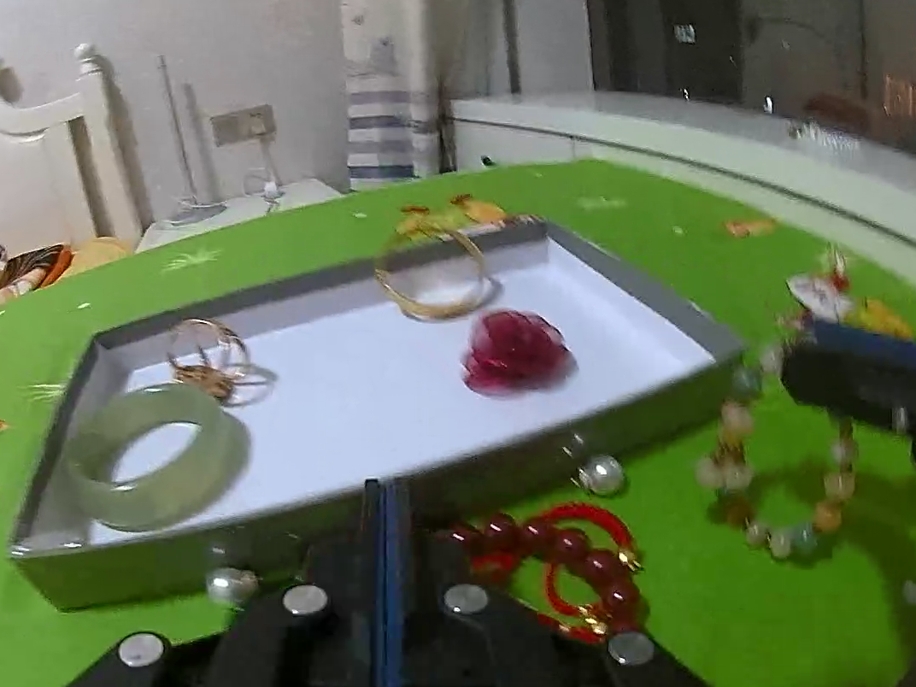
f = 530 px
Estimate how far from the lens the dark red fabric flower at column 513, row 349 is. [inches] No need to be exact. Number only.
9
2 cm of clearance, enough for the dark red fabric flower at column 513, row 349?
nope
